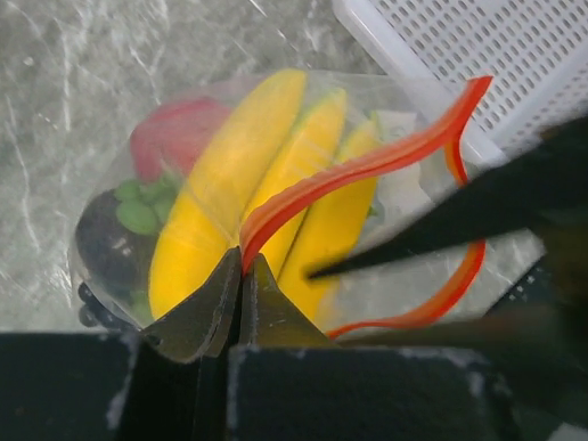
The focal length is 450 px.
The point at (505,332) sits 12.1 cm from the camera.
By my estimate, the point at (561,144) is 9.3 cm from the camera.
Of the point at (413,251) and the point at (211,64), the lower depth value goes to the point at (413,251).
The distance separating the point at (248,279) and the point at (413,251) is roughly 4.5 cm.
The point at (27,402) is at a depth of 3.0 cm.
The camera depth at the point at (283,325) is 8.7 cm.
From the viewpoint of this photo, the point at (248,279) is 11.8 cm away.
